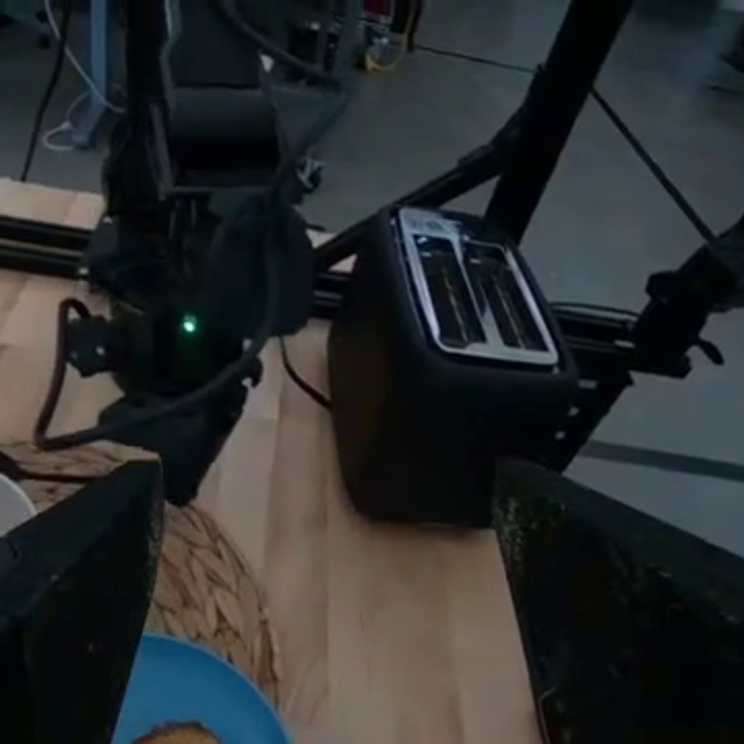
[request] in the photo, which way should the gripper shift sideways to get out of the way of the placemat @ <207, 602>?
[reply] right
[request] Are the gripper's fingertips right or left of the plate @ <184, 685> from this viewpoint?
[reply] right
